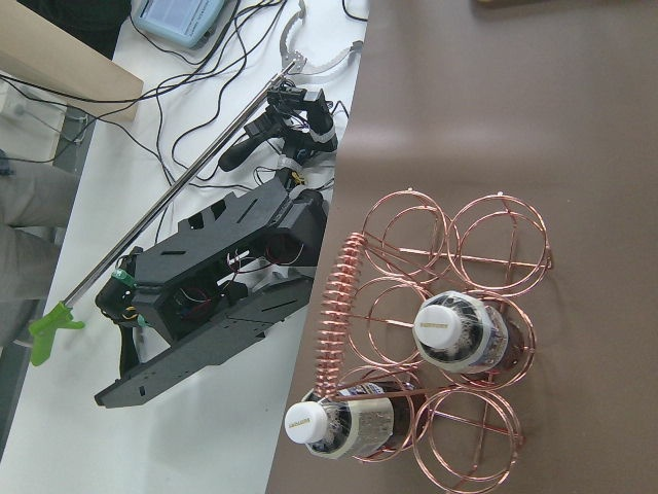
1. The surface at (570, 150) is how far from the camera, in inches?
around 20.6 in
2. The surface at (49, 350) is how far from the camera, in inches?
around 35.6 in
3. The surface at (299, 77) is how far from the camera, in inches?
around 32.6 in
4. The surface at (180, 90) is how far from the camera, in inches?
around 38.1 in
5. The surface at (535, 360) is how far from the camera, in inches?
around 19.5 in
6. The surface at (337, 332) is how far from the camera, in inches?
around 10.1 in
